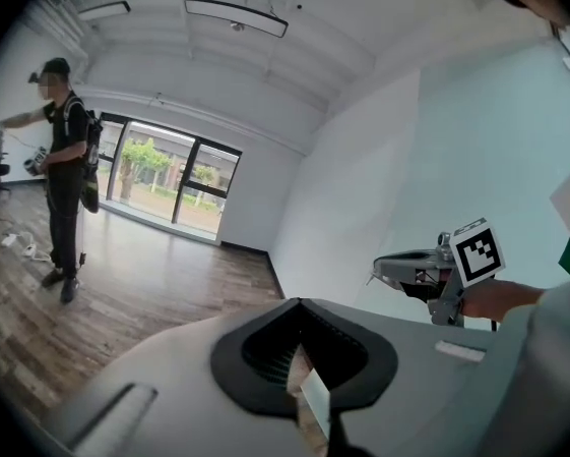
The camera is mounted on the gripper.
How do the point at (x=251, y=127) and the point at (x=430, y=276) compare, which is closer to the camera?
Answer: the point at (x=430, y=276)
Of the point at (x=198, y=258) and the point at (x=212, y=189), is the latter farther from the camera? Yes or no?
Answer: yes
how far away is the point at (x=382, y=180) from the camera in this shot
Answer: 87 centimetres
